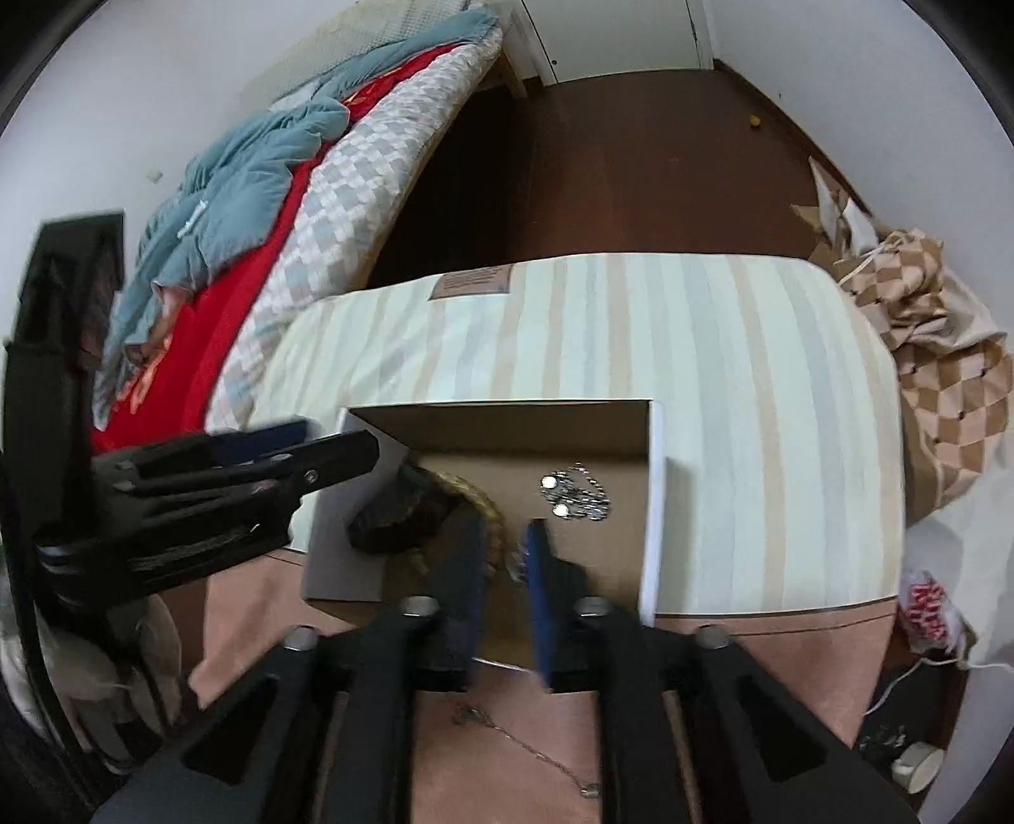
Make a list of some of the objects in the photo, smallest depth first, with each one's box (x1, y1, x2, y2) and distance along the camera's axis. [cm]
thin silver necklace: [452, 704, 600, 799]; 19.7 cm
silver chain bracelet: [541, 462, 611, 522]; 22.7 cm
gold bracelet: [426, 470, 505, 575]; 23.7 cm
open cardboard box: [292, 400, 665, 667]; 24.7 cm
red blanket: [92, 44, 456, 454]; 40.5 cm
bed: [93, 8, 523, 451]; 50.7 cm

